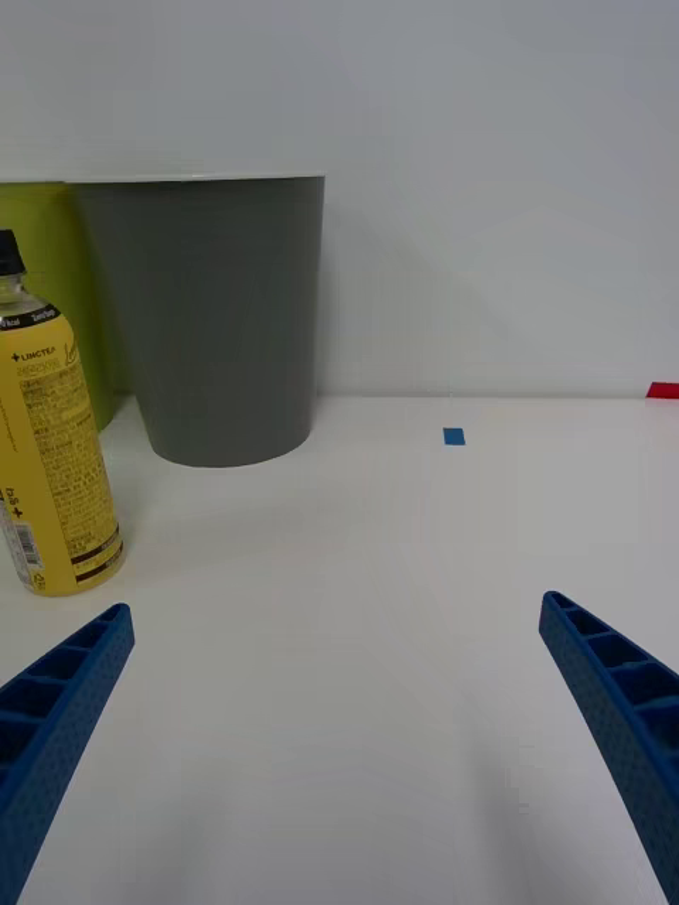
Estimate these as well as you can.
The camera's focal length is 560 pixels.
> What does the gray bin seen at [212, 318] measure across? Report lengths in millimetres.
It's about 171 millimetres across.
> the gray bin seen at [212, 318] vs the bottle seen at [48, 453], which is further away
The farther one is the gray bin.
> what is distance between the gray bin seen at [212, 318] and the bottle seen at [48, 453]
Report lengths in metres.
They're about 0.17 metres apart.
